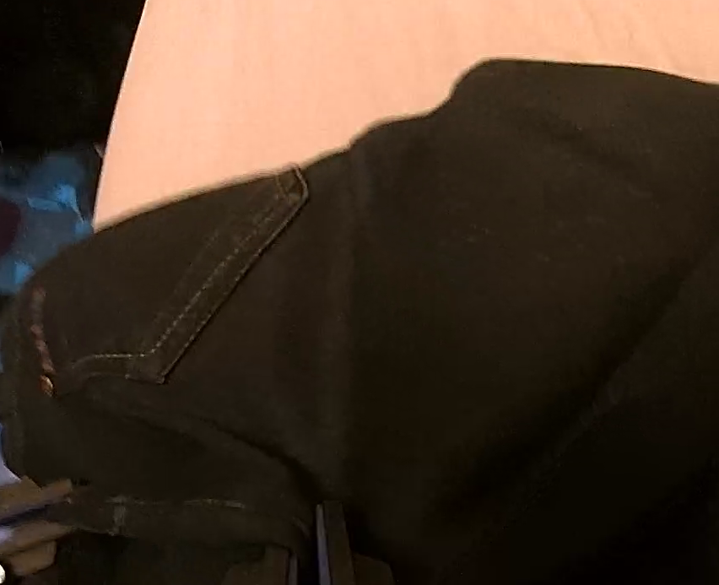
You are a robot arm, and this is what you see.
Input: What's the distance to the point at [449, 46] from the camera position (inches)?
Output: 8 in
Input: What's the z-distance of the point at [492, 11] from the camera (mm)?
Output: 192 mm
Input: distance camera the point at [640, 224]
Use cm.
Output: 12 cm
